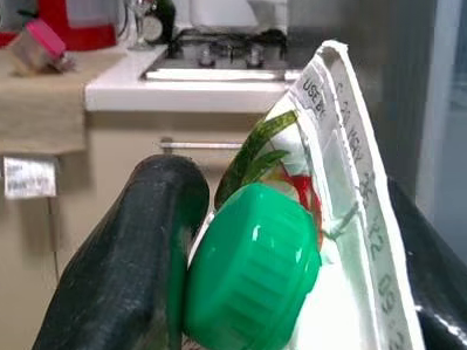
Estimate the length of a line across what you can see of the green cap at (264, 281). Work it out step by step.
True span ≈ 2.0 cm
Opposite edges: (197, 251), (304, 299)
Apparent span = √((304 - 197)² + (299 - 251)²) = 117 px
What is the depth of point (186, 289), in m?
0.081
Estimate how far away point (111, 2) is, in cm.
107.7
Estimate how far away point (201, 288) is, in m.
0.076
